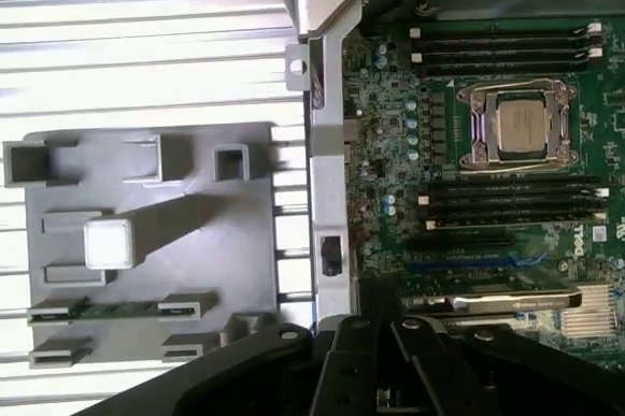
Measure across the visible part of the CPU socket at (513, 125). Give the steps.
Actual size ≈ 8.1 cm
Opposite edges: (471, 127), (568, 124)
Size in pixels = √((568 - 471)² + (127 - 124)²) = 97 px
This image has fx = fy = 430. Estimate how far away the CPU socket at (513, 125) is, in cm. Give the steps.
Depth = focal length × actual size / size in pixels = 430 × 8.1 / 97 = 35.9 cm
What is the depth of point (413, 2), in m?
0.31
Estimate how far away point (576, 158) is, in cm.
35.7
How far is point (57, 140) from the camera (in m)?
0.36
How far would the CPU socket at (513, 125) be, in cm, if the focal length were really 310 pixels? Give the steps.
Depth = focal length × actual size / size in pixels = 310 × 8.1 / 97 = 25.9 cm
